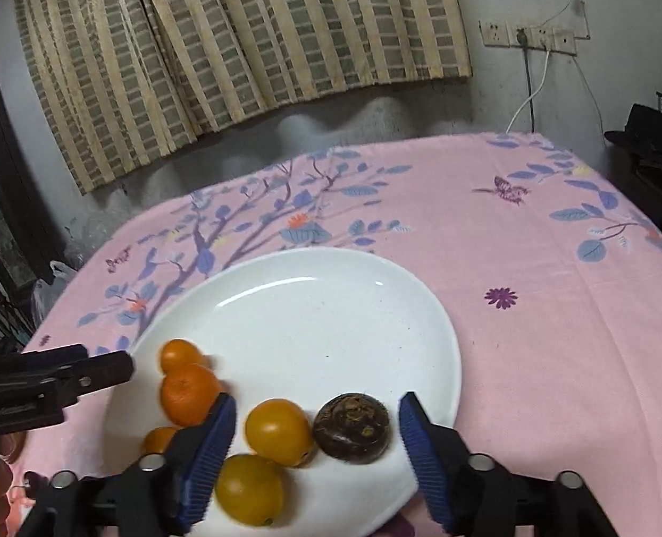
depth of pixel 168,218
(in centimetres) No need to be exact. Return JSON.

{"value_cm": 56}

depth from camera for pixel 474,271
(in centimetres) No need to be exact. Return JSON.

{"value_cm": 26}

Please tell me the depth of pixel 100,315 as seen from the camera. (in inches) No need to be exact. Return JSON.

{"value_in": 15}

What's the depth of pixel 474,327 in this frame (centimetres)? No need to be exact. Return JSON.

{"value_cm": 22}

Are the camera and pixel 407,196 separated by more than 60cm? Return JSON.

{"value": false}

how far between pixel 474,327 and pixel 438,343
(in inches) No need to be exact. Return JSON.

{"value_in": 2}

